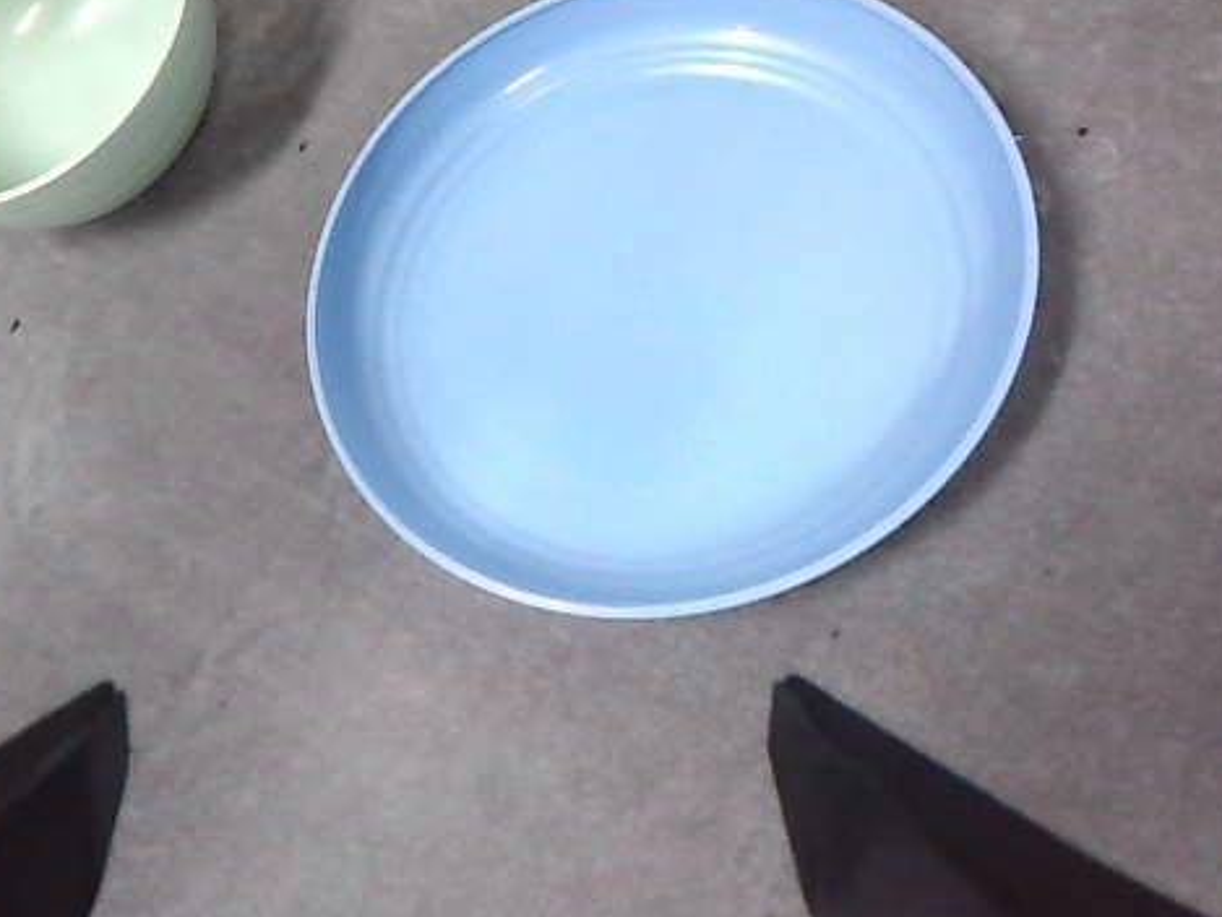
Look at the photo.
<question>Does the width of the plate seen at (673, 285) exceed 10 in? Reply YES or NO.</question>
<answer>NO.</answer>
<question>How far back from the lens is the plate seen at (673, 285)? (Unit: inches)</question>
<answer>13.6 in or so.</answer>
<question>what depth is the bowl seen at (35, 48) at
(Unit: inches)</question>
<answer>I'd say 17.9 in.</answer>
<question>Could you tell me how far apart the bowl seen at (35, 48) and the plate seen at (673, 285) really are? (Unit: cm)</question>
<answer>Best guess: 27.1 cm.</answer>
